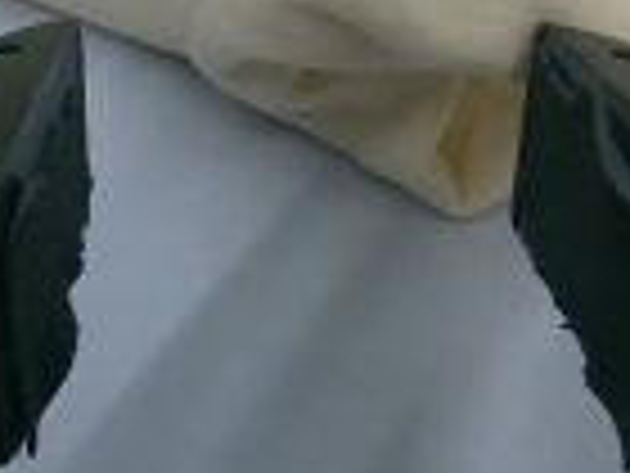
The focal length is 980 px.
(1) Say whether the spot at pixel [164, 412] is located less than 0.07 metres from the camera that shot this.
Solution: nope
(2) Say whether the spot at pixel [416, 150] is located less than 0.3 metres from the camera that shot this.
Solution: yep
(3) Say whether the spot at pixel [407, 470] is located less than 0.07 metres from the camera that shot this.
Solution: nope
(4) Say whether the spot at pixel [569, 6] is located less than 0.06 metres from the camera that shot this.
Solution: nope
